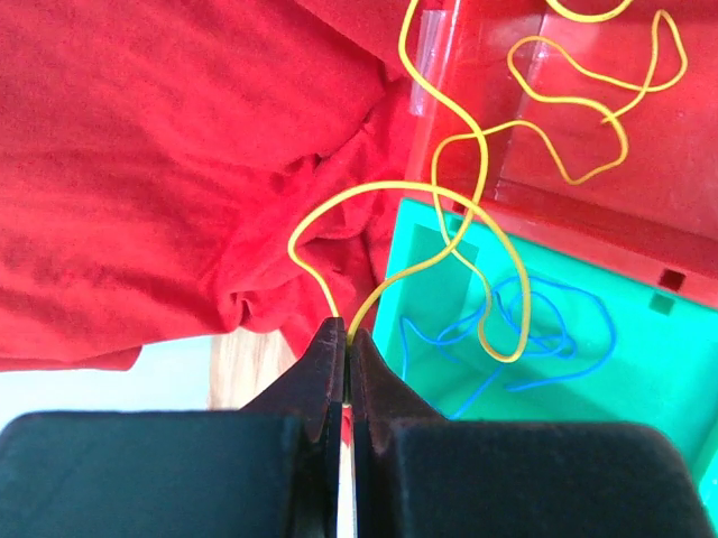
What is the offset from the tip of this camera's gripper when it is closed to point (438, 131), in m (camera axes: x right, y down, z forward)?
(0.041, -0.085, 0.081)

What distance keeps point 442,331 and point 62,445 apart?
0.938 ft

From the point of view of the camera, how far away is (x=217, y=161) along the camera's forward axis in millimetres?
313

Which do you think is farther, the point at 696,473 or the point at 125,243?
the point at 125,243

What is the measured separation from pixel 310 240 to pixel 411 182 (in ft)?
0.40

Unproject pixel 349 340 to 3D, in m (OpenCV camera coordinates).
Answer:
(-0.003, 0.019, 0.131)

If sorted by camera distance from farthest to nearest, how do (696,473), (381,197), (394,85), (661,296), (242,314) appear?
(242,314), (381,197), (394,85), (696,473), (661,296)

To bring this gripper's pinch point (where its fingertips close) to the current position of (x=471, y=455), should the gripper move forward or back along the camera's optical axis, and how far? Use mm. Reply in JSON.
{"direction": "back", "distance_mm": 116}

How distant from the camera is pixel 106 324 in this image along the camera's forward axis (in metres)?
0.37

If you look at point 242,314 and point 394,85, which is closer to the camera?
point 394,85

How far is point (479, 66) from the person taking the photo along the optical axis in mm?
233

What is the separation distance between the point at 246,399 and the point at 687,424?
1.368ft

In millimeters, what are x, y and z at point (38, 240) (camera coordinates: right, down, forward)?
(-200, -18, 296)

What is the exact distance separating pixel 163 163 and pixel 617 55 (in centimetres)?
25.8

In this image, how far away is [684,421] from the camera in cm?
23.9

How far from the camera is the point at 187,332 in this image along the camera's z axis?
41.2 cm

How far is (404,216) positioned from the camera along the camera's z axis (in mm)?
245

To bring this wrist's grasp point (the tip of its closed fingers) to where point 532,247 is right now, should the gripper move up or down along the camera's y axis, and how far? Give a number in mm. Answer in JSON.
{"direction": "up", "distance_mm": 29}

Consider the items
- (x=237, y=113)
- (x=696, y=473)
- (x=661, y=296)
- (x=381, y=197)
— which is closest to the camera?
(x=661, y=296)

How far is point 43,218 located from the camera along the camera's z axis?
28.1cm

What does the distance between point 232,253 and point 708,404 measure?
32.7 centimetres

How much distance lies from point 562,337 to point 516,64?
15.1 cm

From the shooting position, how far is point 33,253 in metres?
0.30

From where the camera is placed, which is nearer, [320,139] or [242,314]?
[320,139]

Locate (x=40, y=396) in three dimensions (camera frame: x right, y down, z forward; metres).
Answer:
(-0.302, 0.121, 0.449)

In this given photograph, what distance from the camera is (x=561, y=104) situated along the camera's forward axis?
0.26m

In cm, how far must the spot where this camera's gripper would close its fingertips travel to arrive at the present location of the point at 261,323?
26.2
